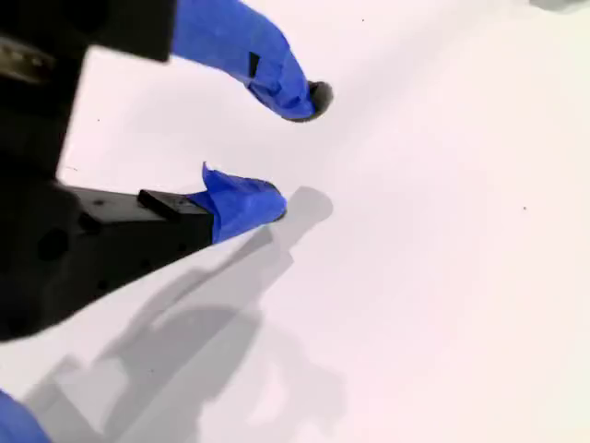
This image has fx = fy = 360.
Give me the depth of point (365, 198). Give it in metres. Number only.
0.118
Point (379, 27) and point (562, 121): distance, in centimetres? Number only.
8.8
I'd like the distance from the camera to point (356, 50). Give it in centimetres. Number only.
15.7
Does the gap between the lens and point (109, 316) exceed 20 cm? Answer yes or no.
No.
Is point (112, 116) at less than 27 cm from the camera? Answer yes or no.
Yes.
